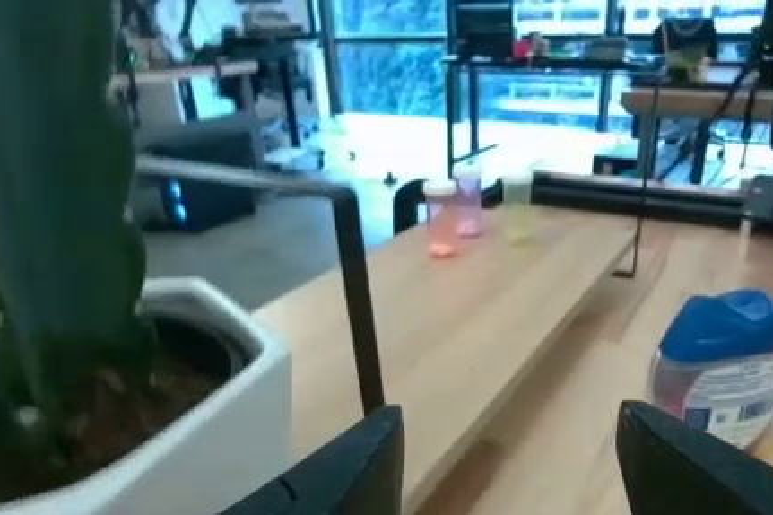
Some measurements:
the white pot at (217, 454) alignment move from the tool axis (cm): left: 7 and down: 3
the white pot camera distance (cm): 15
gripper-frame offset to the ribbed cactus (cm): left: 11, up: 3 and forward: 3
